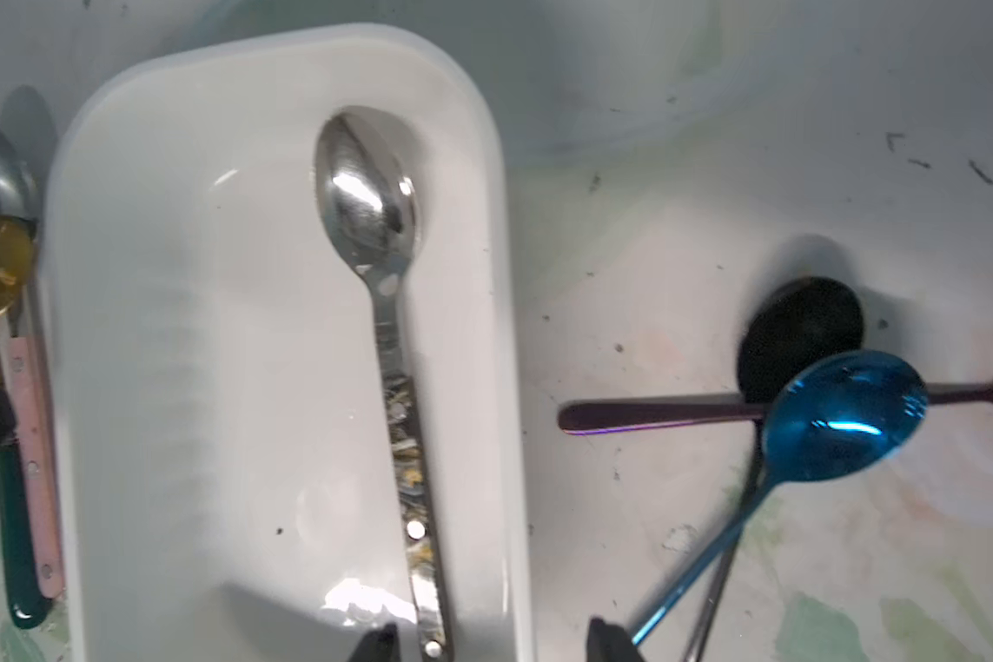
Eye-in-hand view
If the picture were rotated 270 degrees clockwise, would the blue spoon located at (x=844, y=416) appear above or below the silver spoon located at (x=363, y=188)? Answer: above
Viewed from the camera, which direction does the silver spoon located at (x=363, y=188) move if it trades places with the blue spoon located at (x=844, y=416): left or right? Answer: right
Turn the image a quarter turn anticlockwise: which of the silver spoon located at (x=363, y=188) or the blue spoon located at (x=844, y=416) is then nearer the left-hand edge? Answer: the silver spoon
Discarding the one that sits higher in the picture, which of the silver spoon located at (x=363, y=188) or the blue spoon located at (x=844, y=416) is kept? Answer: the blue spoon
